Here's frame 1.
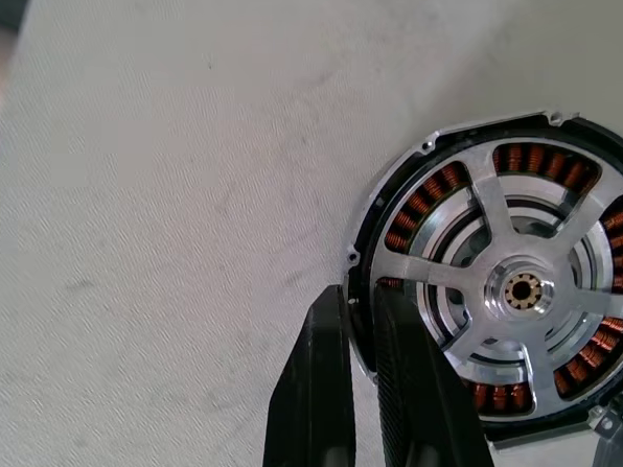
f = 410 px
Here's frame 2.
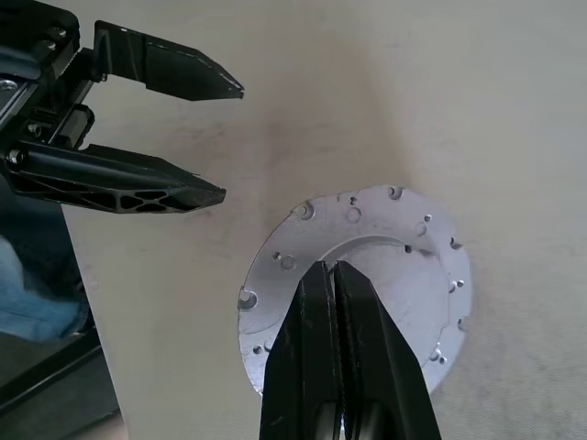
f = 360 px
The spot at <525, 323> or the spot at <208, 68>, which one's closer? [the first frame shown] the spot at <525, 323>
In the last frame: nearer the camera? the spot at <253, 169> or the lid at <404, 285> the lid at <404, 285>
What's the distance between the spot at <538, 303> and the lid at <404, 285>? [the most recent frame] around 12.3 cm
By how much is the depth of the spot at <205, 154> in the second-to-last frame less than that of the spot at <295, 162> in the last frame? 11.9 cm
